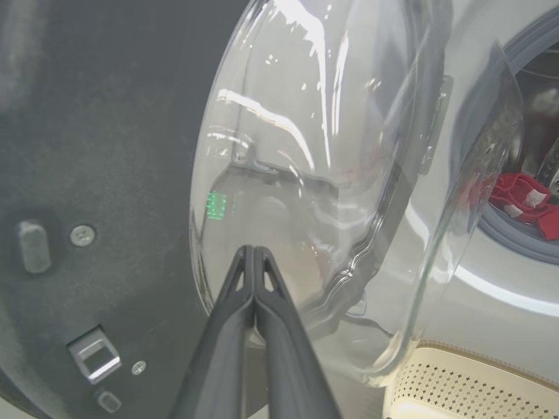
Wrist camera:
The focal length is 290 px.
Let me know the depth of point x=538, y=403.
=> About 42.1 centimetres.
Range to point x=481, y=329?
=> 48.3 centimetres or so.
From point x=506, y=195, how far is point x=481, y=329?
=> It's about 21.4 centimetres.
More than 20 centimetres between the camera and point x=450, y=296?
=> yep
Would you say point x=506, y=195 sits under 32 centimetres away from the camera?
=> nope
